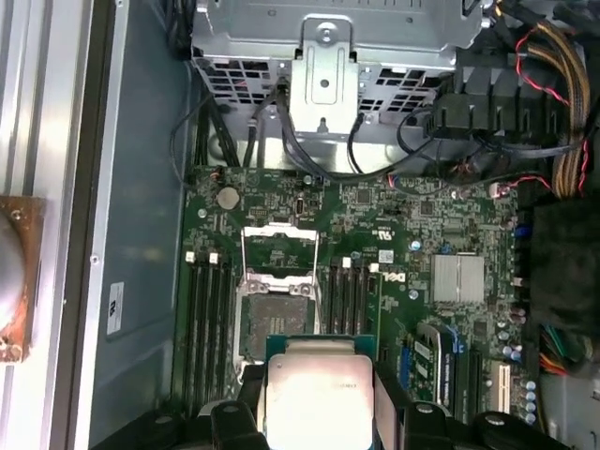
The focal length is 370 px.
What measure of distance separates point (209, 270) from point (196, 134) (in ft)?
0.44

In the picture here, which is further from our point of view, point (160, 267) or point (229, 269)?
point (229, 269)

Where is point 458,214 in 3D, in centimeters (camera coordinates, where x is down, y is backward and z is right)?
(-1.3, -33.9, 14.7)

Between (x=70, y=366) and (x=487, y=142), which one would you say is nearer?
(x=70, y=366)

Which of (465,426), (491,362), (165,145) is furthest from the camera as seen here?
(491,362)

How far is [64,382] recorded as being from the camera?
0.18 m

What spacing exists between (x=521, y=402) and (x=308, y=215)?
25.2cm

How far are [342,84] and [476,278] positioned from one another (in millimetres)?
201

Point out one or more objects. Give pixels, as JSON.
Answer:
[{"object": "cpu cover", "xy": [281, 232]}]

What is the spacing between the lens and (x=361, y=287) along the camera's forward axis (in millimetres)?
328

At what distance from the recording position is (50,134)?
0.36 meters

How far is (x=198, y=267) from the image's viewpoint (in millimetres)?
331

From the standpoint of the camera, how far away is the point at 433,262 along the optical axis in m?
0.33

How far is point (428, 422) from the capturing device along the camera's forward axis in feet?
0.33

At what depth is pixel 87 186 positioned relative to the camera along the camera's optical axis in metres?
0.19

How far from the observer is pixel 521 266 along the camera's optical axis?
0.33 metres

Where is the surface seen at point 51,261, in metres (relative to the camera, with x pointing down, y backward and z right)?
(0.031, -0.357, -0.239)

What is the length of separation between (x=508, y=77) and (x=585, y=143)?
7.2 cm
